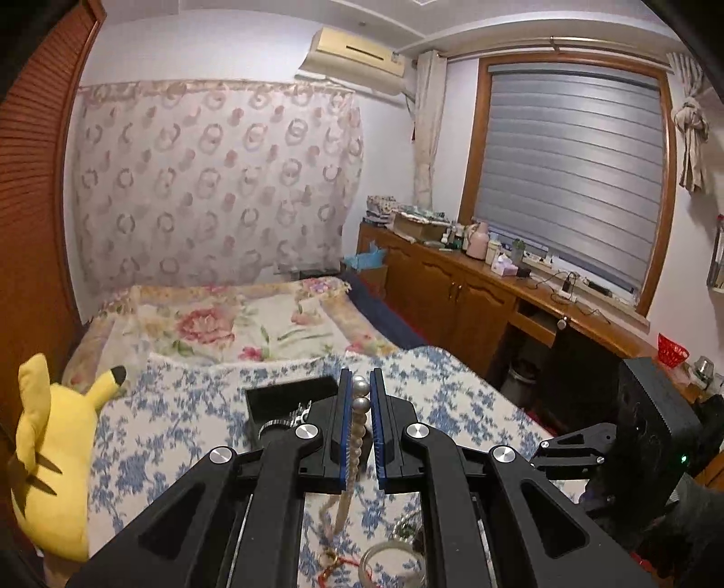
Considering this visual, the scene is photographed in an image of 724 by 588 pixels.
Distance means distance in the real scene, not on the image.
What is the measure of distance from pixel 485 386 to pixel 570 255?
4.815 feet

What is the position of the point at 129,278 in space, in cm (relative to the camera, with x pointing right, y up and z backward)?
(-171.6, 21.5, -152.1)

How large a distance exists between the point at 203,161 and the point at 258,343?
1455mm

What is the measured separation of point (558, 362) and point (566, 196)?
1.242 metres

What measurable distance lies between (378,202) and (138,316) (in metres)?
1.991

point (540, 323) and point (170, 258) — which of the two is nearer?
point (540, 323)

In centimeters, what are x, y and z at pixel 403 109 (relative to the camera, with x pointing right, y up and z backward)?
(38.6, 183.1, -207.5)

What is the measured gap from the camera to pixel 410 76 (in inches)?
72.98

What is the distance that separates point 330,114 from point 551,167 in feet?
5.507

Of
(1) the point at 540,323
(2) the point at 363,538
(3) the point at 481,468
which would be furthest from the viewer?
(1) the point at 540,323

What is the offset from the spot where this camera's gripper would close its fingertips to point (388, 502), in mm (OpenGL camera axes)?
(33, -197, -141)

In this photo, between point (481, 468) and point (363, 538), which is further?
point (363, 538)

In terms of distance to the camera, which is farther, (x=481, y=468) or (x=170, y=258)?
(x=170, y=258)

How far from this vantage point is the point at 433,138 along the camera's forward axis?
6.417 ft

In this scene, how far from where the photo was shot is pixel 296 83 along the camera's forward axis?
5.101ft

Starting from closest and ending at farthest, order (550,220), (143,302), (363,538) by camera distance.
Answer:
(363,538) → (143,302) → (550,220)

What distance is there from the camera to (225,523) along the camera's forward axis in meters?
0.046

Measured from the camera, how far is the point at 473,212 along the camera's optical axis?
6.427ft

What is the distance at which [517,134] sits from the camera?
4.839ft

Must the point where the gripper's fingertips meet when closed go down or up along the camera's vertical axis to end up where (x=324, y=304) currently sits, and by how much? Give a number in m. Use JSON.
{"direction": "up", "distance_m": 0.051}

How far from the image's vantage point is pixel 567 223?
4.417 feet

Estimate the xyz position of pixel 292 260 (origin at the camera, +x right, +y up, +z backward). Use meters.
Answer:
(-0.565, 0.390, -2.210)

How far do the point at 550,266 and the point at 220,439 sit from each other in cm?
185.9

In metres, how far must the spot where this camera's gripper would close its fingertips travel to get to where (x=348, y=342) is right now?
0.965

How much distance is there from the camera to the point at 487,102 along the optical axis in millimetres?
1564

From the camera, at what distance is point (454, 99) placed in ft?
5.766

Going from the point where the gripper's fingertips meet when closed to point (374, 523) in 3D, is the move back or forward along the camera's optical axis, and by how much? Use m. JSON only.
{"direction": "forward", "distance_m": 0.112}
